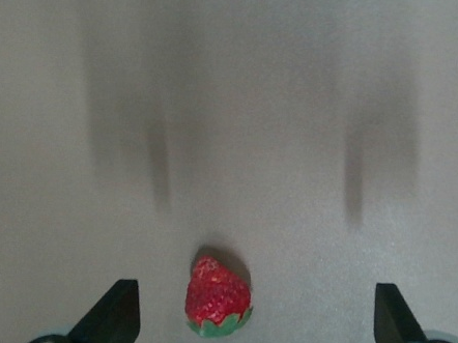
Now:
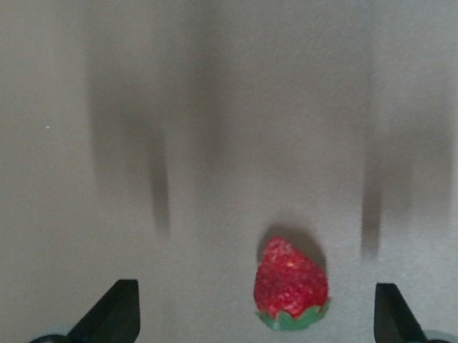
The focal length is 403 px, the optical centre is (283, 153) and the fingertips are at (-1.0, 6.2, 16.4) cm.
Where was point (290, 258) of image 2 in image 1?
[215, 274]
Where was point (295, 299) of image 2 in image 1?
[217, 309]
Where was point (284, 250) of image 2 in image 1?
[210, 267]
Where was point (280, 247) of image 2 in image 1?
[206, 264]
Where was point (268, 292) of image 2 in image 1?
[195, 304]
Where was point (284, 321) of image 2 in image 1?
[208, 328]
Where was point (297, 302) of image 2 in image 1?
[219, 311]
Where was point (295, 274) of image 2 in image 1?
[218, 287]
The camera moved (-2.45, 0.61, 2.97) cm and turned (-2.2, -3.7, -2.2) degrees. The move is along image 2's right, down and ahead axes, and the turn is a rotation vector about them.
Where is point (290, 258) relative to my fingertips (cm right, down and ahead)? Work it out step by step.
Same point in image 1: (215, 274)
Lens distortion: small
With the camera's turn undone = (215, 274) rotated by (2.2, 3.7, 2.2) degrees = (238, 254)
Disparity in x = 238 - 290 = -52 px
Pixels from centre = 238 - 283 = -45 px
Depth = (focal length * move right - pixels from centre * move ahead) / disparity = (403 * (-2.45) - (-45) * 2.97) / (-52) = (-987.35 - (-133.65)) / (-52) = -853.7 / (-52) = 16.4 cm
Right of the camera = (x - centre x) * depth / focal length = (290 - 283) * 16.4 / 403 = 0.3 cm
Down from the camera = (y - centre y) * depth / focal length = (258 - 153) * 16.4 / 403 = 4.3 cm
Offset = (right, down, depth) - fingertips = (0.3, 4.3, 16.4) - (-1.0, 6.2, 16.4) = (1.3, -1.9, 0.0) cm
Is that point where the fingertips would close? no
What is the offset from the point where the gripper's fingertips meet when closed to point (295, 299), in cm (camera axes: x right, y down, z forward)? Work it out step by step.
Same point in image 1: (217, 309)
Lens distortion: small
With the camera's turn undone = (217, 309) rotated by (2.2, 3.7, 2.2) degrees = (239, 288)
Disparity in x = 239 - 295 = -56 px
Pixels from centre = 239 - 283 = -44 px
Depth = (focal length * move right - pixels from centre * move ahead) / disparity = (403 * (-2.45) - (-44) * 2.97) / (-56) = (-987.35 - (-130.68)) / (-56) = -856.67 / (-56) = 15.3 cm
Right of the camera = (x - centre x) * depth / focal length = (295 - 283) * 15.3 / 403 = 0.5 cm
Down from the camera = (y - centre y) * depth / focal length = (299 - 153) * 15.3 / 403 = 5.5 cm
Offset = (right, down, depth) - fingertips = (0.5, 5.5, 15.3) - (-1.0, 6.2, 16.4) = (1.5, -0.7, -1.1) cm
Is that point where the fingertips would close? yes
